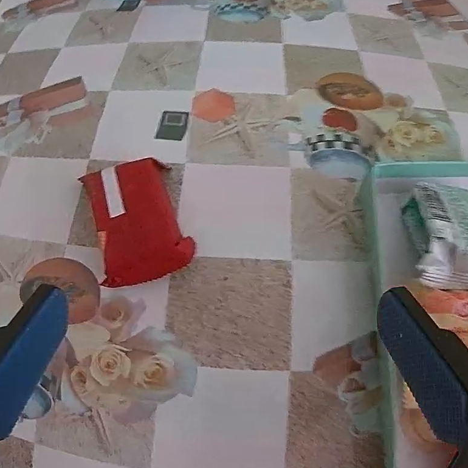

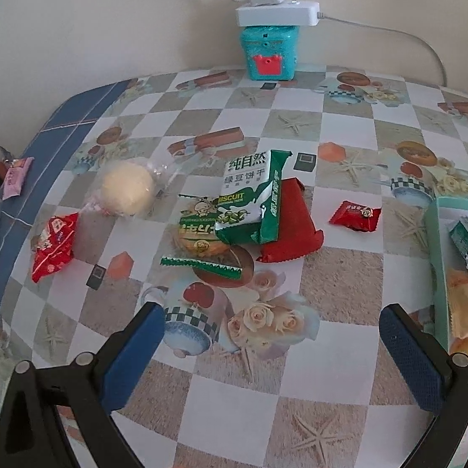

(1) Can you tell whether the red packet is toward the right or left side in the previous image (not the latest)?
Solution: Left.
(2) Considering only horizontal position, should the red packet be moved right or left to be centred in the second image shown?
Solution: Right.
